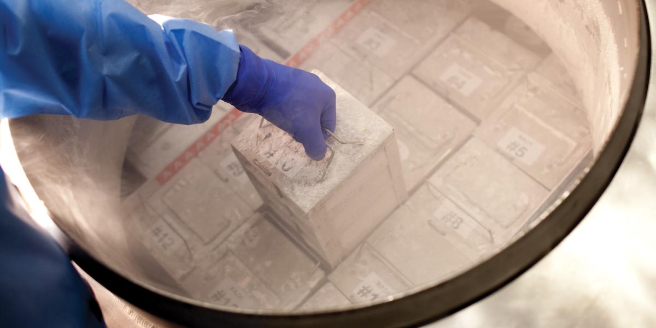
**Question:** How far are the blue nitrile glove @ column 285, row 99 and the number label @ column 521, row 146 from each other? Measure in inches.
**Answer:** Approx. 13.4 inches

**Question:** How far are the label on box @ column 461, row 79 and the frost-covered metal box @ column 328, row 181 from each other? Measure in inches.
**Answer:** Approx. 12.4 inches

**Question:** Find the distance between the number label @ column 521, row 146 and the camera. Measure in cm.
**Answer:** Approx. 104.1 centimetres

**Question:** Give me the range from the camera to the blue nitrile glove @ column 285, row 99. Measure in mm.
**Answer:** Approx. 884 millimetres

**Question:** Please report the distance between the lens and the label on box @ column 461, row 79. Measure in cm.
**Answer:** Approx. 110.3 centimetres

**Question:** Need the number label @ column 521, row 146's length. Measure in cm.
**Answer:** Approx. 5.5 centimetres

